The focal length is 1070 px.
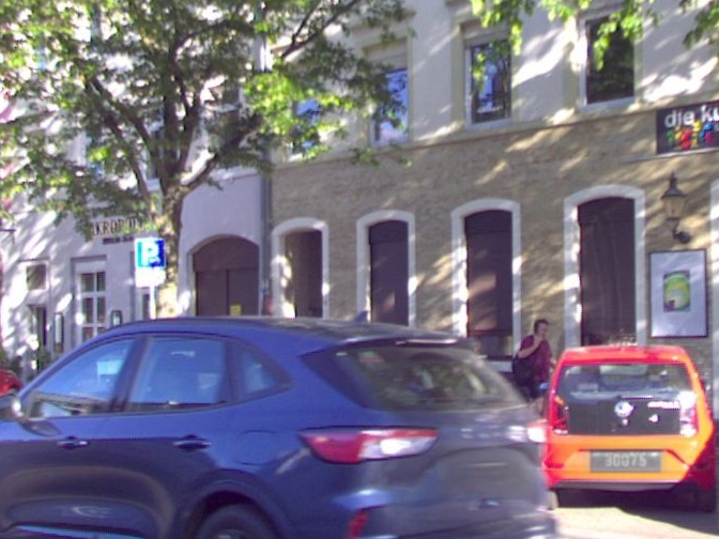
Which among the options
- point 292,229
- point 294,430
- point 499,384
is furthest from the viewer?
point 292,229

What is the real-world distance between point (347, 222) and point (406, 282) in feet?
6.19

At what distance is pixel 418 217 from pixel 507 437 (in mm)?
14392

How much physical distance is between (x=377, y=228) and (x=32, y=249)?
1145 cm

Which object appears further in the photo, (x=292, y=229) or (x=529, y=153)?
(x=292, y=229)

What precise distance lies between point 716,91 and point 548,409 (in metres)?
11.7

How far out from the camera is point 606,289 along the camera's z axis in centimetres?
1630

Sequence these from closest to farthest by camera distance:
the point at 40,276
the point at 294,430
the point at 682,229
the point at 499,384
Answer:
the point at 499,384 < the point at 294,430 < the point at 682,229 < the point at 40,276

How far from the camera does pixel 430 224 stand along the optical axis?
18.5m

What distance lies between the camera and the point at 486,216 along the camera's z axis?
17711 mm

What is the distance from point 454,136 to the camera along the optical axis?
18.2m

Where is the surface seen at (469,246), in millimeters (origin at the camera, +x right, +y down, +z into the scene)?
(1868, -375, 18118)

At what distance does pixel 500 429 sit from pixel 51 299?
2336cm

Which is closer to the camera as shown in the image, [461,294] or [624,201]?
[624,201]

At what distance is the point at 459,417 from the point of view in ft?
14.3

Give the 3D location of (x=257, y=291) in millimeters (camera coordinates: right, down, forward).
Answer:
(-2059, 443, 21789)

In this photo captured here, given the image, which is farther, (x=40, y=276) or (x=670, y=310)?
(x=40, y=276)

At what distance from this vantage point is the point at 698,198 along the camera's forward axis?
15.2 meters

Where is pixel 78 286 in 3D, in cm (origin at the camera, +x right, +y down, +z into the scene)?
(-677, 41, 2590)

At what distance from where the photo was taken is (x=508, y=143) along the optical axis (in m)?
17.4

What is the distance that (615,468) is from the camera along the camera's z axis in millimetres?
4712

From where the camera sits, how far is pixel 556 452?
4424mm

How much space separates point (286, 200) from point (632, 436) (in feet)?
53.8
